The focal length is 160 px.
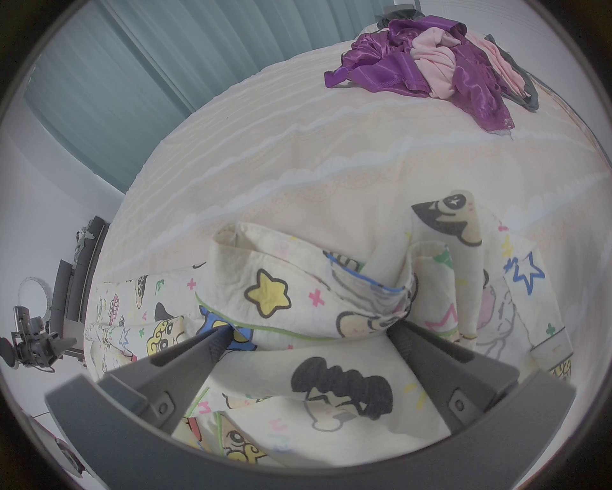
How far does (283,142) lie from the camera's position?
0.150m

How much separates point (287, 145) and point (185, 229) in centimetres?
13.4

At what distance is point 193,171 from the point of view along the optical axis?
0.213 m

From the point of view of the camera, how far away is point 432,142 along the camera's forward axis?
94 millimetres

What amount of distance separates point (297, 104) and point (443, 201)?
225 millimetres

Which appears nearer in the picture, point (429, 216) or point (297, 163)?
point (429, 216)

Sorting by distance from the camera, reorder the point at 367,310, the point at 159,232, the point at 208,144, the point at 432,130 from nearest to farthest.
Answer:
1. the point at 367,310
2. the point at 432,130
3. the point at 159,232
4. the point at 208,144

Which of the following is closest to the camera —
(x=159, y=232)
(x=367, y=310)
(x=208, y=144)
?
(x=367, y=310)

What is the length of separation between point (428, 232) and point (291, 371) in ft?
0.294

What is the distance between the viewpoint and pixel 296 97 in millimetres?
204

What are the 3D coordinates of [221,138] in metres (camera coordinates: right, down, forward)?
(-0.141, -0.178, 0.230)

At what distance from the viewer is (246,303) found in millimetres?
75

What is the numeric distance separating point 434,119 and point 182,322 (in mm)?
264

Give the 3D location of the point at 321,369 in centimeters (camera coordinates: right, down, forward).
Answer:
(0.7, 5.0, 5.7)

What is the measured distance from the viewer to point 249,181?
14.1 cm

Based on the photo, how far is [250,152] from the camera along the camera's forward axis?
16.5 cm

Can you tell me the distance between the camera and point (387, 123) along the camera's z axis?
4.57 inches

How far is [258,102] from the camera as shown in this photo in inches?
10.26

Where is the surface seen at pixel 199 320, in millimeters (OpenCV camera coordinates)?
(-71, 50, 94)

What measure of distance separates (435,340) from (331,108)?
0.724ft

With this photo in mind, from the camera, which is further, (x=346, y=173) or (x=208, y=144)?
(x=208, y=144)

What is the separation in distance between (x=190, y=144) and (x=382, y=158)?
1.405 feet

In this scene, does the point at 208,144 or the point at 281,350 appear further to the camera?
the point at 208,144
